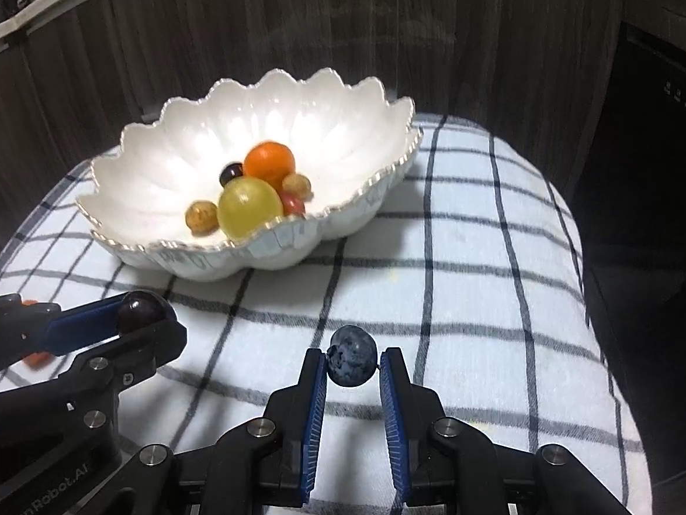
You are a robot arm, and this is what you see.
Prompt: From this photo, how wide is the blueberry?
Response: Around 1.7 cm, I'd say.

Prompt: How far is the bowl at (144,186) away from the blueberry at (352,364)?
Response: Roughly 28.3 cm in a straight line.

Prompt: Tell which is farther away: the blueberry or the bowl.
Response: The bowl, by depth.

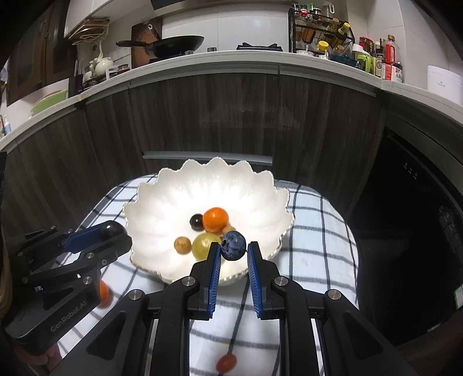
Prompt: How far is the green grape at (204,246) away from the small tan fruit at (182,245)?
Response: Roughly 4.7 cm in a straight line.

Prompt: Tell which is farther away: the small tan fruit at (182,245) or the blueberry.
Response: The small tan fruit, by depth.

